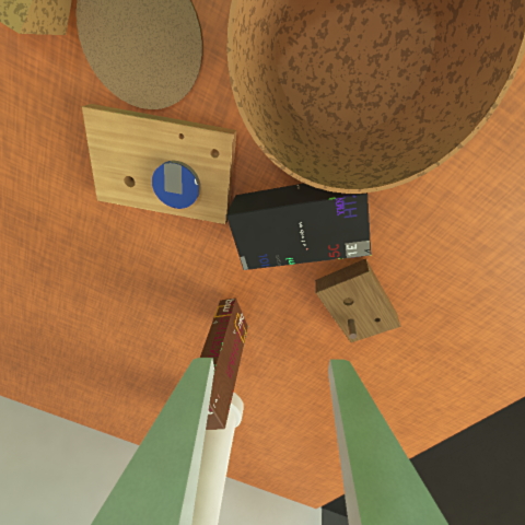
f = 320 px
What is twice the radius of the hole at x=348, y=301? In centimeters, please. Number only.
1.0
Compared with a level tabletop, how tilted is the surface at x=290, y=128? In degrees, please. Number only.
73
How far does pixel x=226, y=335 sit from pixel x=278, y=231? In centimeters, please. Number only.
12.0
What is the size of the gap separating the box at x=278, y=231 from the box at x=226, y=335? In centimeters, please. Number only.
6.9
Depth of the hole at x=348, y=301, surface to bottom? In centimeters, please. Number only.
0.4
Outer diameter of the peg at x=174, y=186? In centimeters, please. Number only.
3.9
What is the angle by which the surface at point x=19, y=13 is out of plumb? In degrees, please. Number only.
66
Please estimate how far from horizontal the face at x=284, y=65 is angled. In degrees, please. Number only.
0
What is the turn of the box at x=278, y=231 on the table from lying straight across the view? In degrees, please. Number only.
13
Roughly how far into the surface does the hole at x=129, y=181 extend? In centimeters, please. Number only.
1.2
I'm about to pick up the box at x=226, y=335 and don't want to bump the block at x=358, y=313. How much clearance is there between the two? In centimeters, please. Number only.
8.8
